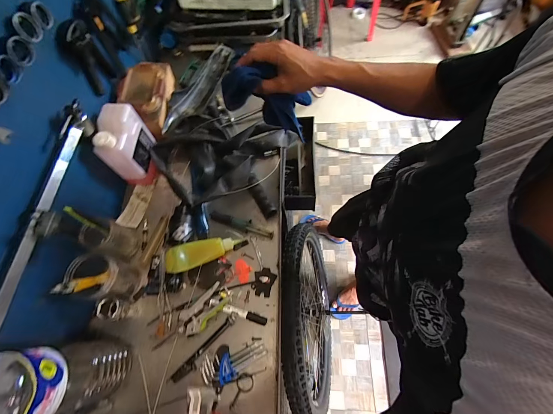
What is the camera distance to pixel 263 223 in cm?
64.9

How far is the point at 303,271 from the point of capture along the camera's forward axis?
4.546ft

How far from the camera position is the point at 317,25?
1792mm

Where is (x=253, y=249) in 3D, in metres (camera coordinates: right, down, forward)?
(-0.054, 0.101, 0.631)

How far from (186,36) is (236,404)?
102.9cm

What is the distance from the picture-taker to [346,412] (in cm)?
117.7

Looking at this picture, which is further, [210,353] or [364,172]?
[364,172]

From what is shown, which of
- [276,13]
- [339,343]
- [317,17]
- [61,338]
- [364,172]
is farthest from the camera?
[317,17]

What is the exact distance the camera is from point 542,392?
166 millimetres

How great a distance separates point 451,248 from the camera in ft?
0.809

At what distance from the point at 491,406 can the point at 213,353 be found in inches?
18.89

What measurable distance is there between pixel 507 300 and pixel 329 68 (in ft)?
1.302

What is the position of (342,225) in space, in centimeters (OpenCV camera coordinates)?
(23.8, 6.6, 96.2)

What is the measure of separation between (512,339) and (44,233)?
598mm

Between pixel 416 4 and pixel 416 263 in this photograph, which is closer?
pixel 416 263

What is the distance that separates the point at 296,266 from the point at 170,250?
1.244ft

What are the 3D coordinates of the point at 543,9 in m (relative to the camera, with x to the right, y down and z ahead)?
(1.629, -1.205, 1.626)

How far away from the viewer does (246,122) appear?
2.530 feet

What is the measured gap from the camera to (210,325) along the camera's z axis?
55.8cm

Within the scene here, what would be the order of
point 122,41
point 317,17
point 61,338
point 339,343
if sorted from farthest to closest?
point 317,17 > point 339,343 > point 122,41 > point 61,338

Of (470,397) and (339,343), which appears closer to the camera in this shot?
(470,397)

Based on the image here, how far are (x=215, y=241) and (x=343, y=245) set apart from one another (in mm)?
964

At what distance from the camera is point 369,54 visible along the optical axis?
1.974 metres
